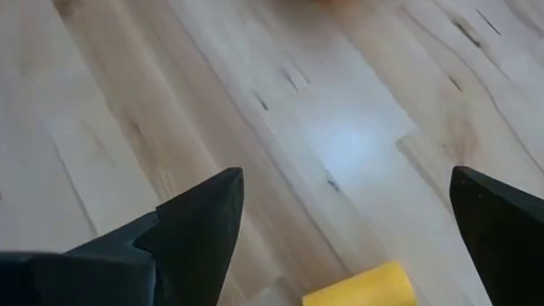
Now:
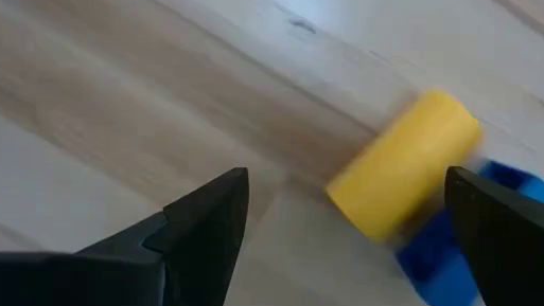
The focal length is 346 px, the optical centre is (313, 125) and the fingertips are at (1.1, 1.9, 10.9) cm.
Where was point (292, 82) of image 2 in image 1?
[313, 218]
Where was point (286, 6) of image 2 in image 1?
[328, 170]
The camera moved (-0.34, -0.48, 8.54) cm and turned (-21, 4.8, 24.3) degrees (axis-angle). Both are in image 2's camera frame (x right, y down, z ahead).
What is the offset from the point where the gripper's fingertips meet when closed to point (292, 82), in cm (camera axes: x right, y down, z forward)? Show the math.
Match in image 1: (313, 218)
Lens distortion: small
Corrected for the turn = (313, 218) rotated by (21, -4.8, -24.3) degrees = (296, 91)
Parallax in y = 91 - 82 = 9 px, too small to triangulate
Depth by eye ~ 15.7 cm
Right of the camera = (x - centre x) * depth / focal length = (292 - 313) * 15.7 / 346 = -1.0 cm
Down from the camera = (y - centre y) * depth / focal length = (82 - 125) * 15.7 / 346 = -2.0 cm
Offset = (right, down, depth) - fingertips = (-1.0, -2.0, 15.7) - (1.1, 1.9, 10.9) = (-2.1, -3.9, 4.8) cm
Would the fingertips close on that exact spot? no
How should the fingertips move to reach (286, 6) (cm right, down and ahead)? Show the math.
Match in image 1: (328, 170)
Lens distortion: small
Corrected for the turn = (328, 170) rotated by (21, -4.8, -24.3) degrees = (290, 41)
Parallax in y = 41 - 6 = 35 px
Pixels from centre = 41 - 125 = -84 px
Depth = (focal length * move down - pixels from centre * move ahead) / parallax = (346 * (-0.48) - (-84) * 8.54) / 35 = (-166.08 - (-717.36)) / 35 = 551.28 / 35 = 15.8 cm
Right of the camera = (x - centre x) * depth / focal length = (286 - 313) * 15.8 / 346 = -1.2 cm
Down from the camera = (y - centre y) * depth / focal length = (6 - 125) * 15.8 / 346 = -5.4 cm
Offset = (right, down, depth) - fingertips = (-1.2, -5.4, 15.8) - (1.1, 1.9, 10.9) = (-2.3, -7.3, 4.9) cm
Would the fingertips close on that exact spot? no
